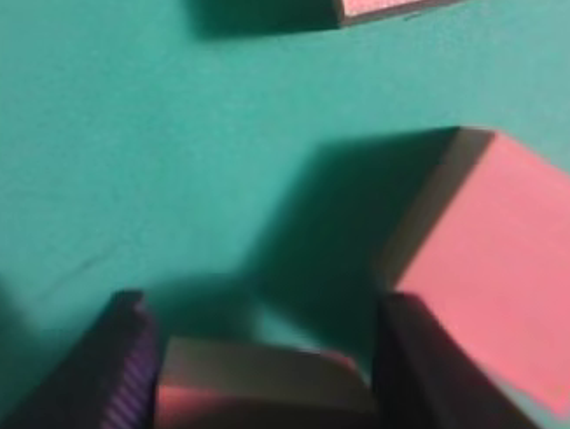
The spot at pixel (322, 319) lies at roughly 6.1 in from the camera.
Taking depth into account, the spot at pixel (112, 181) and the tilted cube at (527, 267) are 2.9 in apart.
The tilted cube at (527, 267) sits 4.9 in from the camera.
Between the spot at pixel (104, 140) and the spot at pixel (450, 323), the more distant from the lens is the spot at pixel (104, 140).
